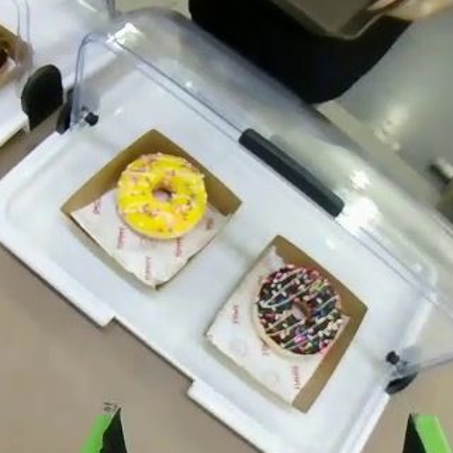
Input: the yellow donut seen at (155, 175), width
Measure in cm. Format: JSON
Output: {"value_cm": 9.1}
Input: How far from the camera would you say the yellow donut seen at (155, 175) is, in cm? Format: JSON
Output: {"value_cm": 51.7}
